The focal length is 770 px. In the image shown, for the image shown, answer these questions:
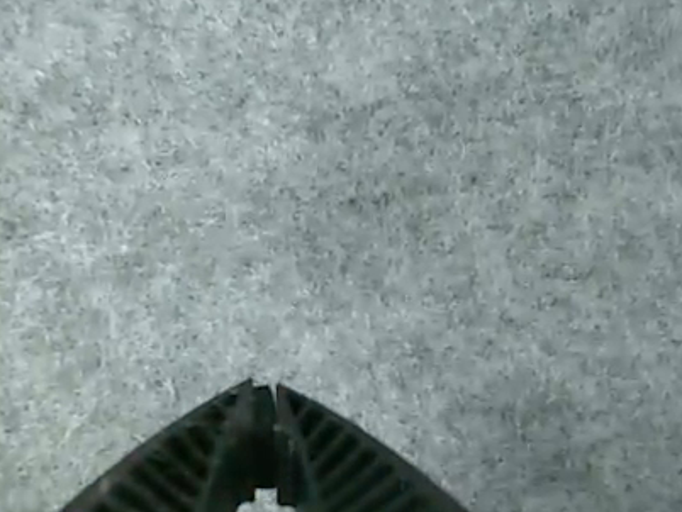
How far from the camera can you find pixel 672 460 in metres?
0.16

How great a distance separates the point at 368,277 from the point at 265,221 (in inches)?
0.98

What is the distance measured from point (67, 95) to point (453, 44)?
0.270ft

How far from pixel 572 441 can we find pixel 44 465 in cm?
11.0

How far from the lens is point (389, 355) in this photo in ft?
0.52

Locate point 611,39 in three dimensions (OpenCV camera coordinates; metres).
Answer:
(0.056, -0.044, 0.164)

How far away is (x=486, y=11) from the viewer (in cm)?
16.5

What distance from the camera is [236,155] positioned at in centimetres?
16.4

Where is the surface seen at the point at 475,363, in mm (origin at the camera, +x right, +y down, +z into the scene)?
(28, 22, 159)

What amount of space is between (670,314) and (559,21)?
6.5 cm

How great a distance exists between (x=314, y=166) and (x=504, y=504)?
0.262 feet

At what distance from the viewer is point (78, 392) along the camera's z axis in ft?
0.52

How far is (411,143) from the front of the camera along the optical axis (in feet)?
0.54

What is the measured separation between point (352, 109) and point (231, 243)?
3.8 centimetres

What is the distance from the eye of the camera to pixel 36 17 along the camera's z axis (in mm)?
167

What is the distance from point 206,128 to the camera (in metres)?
0.16

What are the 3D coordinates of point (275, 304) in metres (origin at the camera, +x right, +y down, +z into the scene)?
(-0.014, 0.010, 0.161)

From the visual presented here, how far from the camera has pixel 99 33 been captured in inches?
6.56
